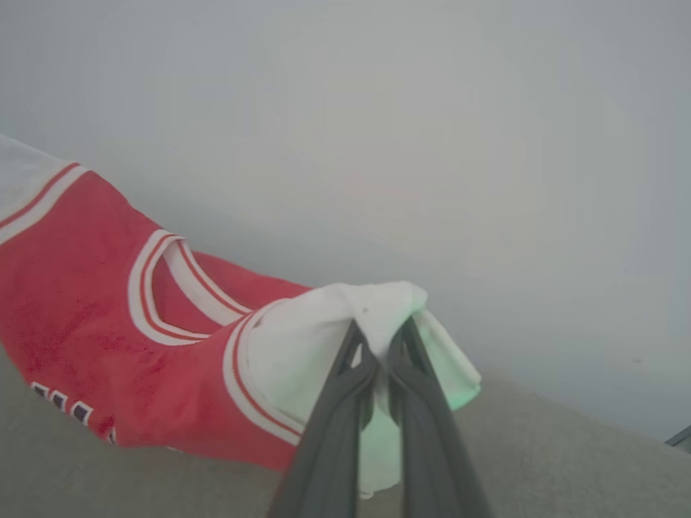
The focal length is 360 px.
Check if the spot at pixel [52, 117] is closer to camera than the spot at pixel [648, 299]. no
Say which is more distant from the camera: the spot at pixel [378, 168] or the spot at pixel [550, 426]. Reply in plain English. Of the spot at pixel [378, 168] and the spot at pixel [550, 426], the more remote from the camera is the spot at pixel [378, 168].
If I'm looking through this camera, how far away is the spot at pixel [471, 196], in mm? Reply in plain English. The camera's distance to the spot at pixel [471, 196] comes out to 331 mm.
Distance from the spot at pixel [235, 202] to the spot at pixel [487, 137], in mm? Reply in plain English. The spot at pixel [487, 137] and the spot at pixel [235, 202] are 309 mm apart.
